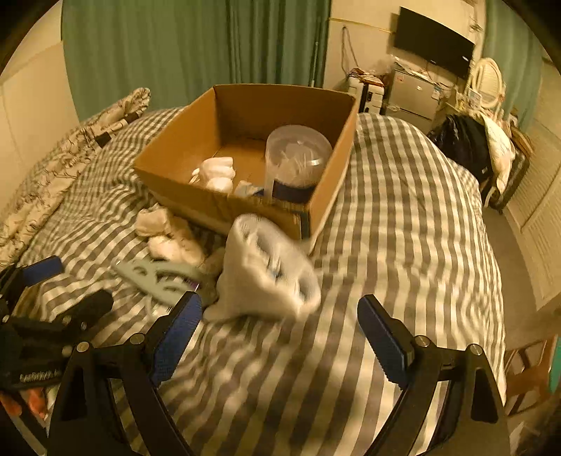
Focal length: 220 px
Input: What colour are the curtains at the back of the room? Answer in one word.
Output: Green
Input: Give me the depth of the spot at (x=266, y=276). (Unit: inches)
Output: Approx. 5.0 inches
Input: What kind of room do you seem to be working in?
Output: It looks like a bedroom, with a bed in front of me.
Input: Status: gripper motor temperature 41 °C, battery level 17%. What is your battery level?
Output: 17%
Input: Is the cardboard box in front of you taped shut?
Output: No, the cardboard box is open at the top, and things can be seen inside it.
